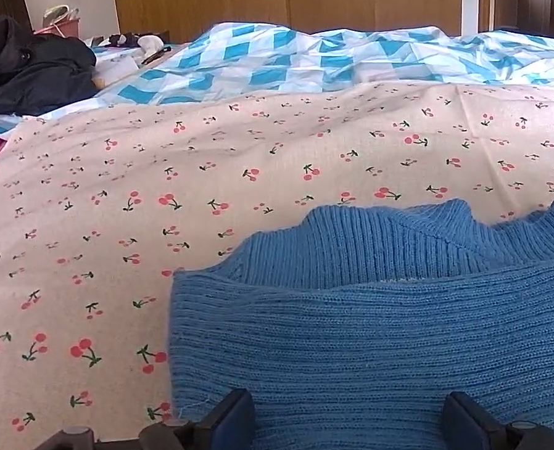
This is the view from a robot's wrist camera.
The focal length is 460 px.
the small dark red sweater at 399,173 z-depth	not in view
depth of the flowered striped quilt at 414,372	not found
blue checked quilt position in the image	319,63
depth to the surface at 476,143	35.1 cm
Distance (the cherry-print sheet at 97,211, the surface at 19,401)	17.1 cm
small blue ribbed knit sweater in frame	yes
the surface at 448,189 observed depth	30.8 cm
